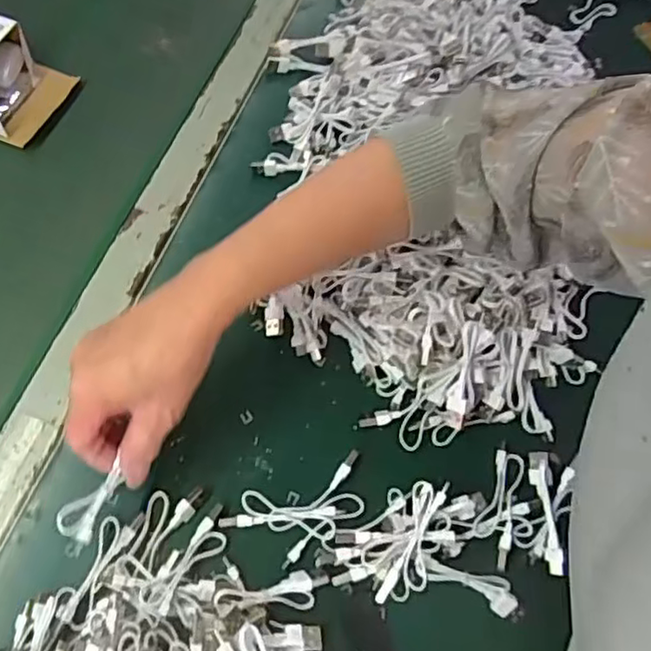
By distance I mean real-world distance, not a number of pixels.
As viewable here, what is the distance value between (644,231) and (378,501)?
0.835ft

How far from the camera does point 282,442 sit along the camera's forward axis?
18.19 inches

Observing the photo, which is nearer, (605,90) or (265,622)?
(605,90)

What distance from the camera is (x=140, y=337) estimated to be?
0.344 m

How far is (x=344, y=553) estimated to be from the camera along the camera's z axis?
43.2 cm

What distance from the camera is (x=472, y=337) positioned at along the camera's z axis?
1.508ft

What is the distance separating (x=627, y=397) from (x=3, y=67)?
0.554 m

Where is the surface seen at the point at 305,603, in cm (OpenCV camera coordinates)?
(-1.6, 17.1, 42.2)

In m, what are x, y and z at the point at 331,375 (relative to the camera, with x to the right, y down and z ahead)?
(0.001, 0.035, 0.484)

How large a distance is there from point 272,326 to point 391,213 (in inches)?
5.62

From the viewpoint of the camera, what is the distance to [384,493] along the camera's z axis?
0.459 meters

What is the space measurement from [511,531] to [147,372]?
0.888ft

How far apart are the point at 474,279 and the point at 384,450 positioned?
13.8 centimetres

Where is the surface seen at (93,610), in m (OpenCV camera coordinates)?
(-0.143, 0.171, 0.390)

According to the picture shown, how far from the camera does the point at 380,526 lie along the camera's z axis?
1.440ft

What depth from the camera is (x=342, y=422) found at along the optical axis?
47.2cm

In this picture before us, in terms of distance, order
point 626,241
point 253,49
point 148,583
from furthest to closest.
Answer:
point 253,49, point 148,583, point 626,241

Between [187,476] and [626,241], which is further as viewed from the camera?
[187,476]

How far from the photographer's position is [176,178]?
526 millimetres

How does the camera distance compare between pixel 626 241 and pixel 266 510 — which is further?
pixel 266 510

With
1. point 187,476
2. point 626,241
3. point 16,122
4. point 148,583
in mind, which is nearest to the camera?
point 626,241

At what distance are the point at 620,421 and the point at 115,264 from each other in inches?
14.18

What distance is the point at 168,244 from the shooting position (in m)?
0.506
